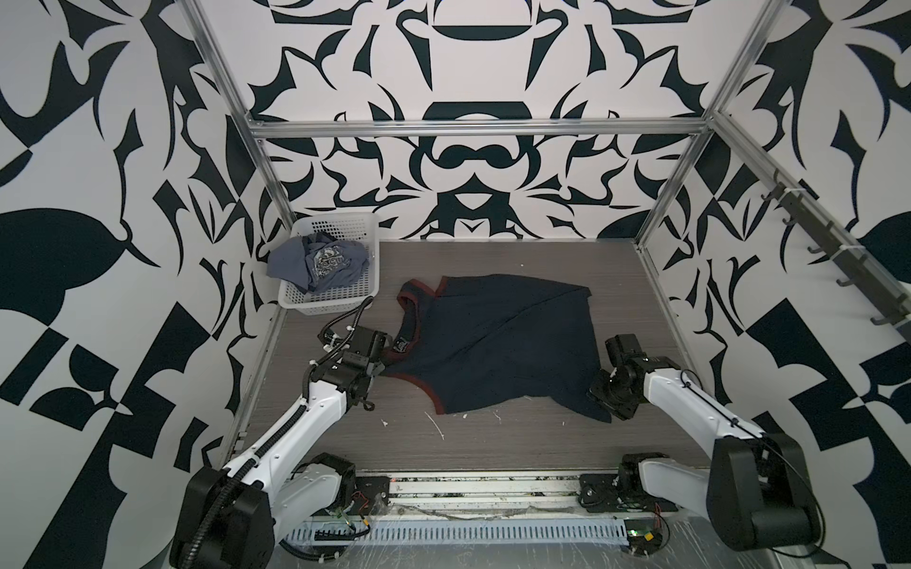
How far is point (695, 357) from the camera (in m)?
1.01
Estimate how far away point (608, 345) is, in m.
0.76
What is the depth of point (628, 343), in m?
0.72
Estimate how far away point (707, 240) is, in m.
0.97
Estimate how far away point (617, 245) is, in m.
1.25
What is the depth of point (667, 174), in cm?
107.8
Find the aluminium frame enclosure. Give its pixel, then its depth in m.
(788, 200), 0.697 m
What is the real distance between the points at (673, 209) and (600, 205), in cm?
21.5
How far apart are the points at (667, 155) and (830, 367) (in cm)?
64.4
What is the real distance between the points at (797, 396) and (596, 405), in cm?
38.0
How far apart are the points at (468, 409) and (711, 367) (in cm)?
65.6
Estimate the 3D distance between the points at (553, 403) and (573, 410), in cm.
4.9
